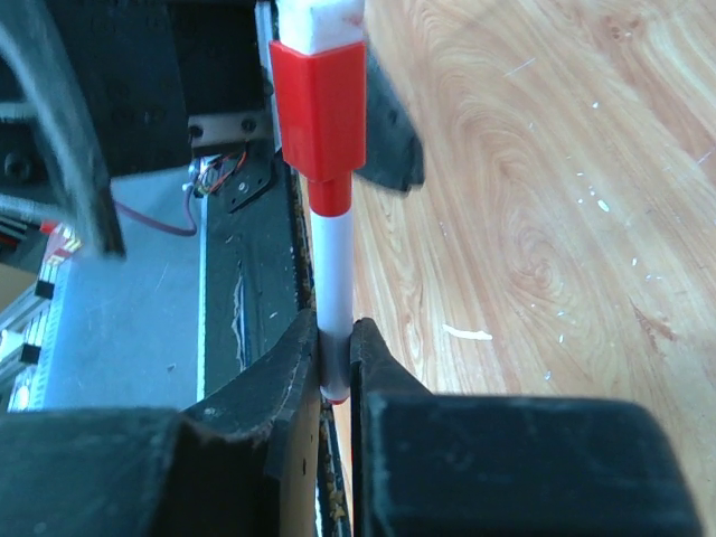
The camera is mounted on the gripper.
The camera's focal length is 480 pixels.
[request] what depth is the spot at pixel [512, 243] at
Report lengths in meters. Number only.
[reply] 0.30
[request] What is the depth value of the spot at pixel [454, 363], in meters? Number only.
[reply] 0.29
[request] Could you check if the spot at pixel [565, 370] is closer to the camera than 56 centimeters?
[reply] yep
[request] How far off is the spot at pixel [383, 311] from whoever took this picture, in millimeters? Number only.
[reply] 340
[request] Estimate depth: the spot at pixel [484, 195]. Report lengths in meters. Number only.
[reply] 0.32
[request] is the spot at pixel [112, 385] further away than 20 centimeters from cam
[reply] yep
